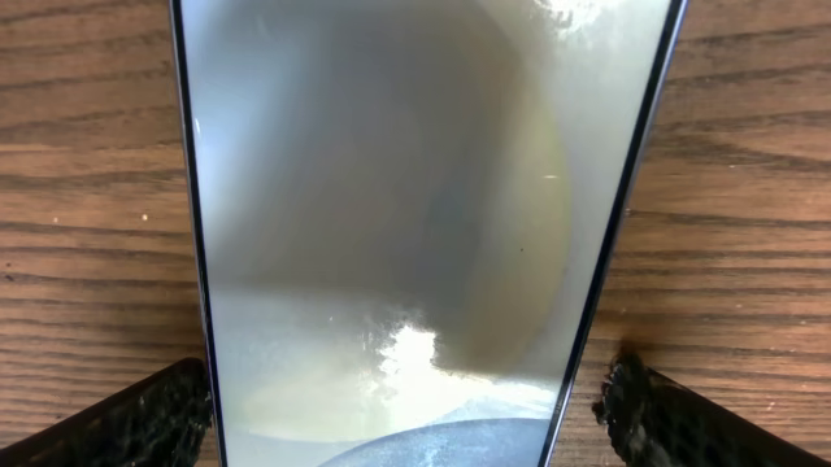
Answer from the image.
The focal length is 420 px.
> Is the pointing axis of your fingers within 0.03m of the phone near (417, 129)?
no
